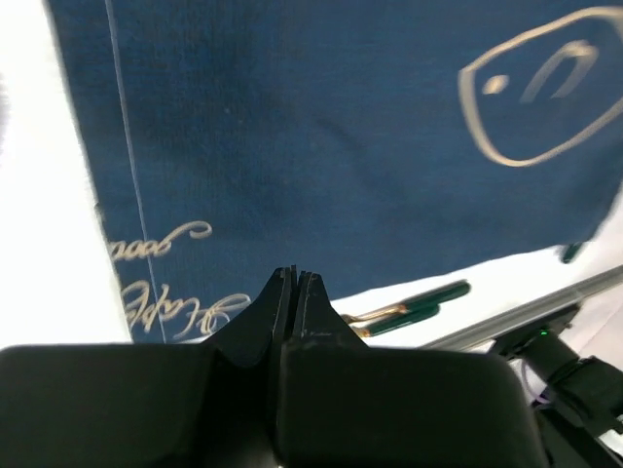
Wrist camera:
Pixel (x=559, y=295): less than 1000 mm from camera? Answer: yes
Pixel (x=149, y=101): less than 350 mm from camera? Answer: yes
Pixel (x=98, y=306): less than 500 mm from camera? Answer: yes
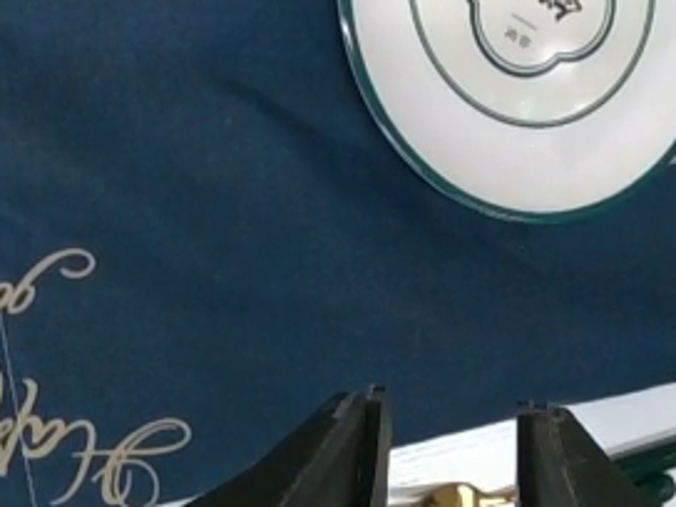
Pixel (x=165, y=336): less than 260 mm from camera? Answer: no
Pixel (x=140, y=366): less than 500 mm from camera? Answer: yes
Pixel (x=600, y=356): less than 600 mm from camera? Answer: yes
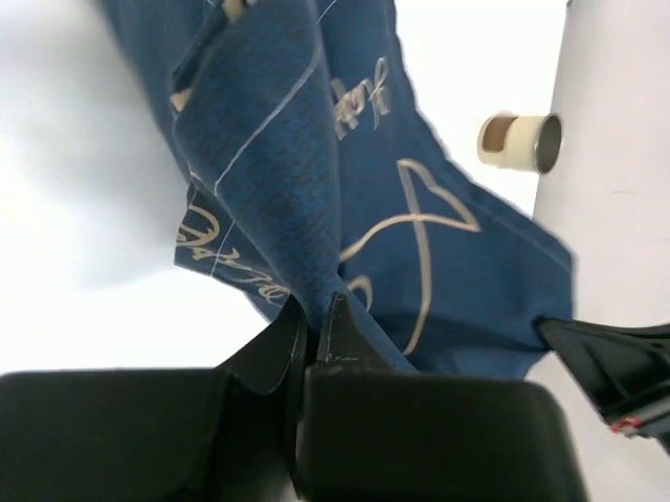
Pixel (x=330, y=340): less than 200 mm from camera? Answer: yes
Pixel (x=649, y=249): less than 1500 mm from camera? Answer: yes
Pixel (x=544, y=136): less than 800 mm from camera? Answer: yes
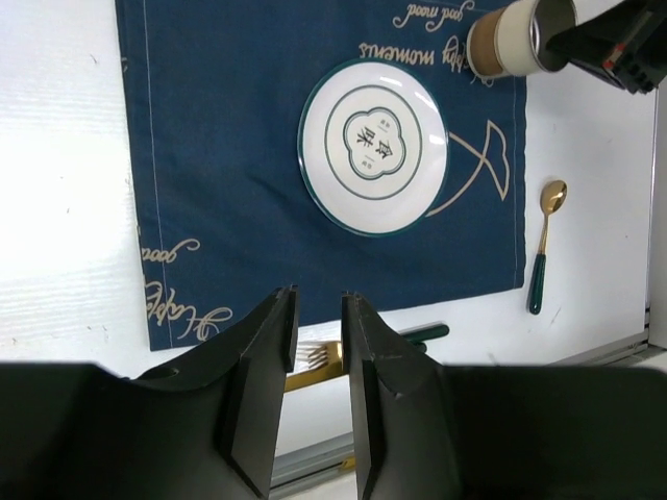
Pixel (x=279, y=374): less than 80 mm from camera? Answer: no
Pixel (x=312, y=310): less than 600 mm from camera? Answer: yes
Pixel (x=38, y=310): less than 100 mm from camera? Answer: no
